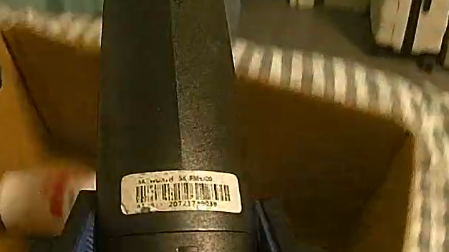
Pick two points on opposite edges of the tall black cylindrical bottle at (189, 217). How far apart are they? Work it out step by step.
True size ≈ 3.6 cm
Edges: (97, 221), (250, 215)
Size in the image = √((250 − 97)² + (221 − 215)²) = 153 px
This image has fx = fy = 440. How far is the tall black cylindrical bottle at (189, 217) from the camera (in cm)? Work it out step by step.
Depth = focal length × true size ÷ size in the image = 440 × 3.6 ÷ 153 = 10.4 cm
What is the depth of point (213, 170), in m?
0.103
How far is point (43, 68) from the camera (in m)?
0.237
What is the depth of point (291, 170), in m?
0.220
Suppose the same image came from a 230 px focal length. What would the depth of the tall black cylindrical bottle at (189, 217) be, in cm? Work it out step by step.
Depth = focal length × true size ÷ size in the image = 230 × 3.6 ÷ 153 = 5.4 cm
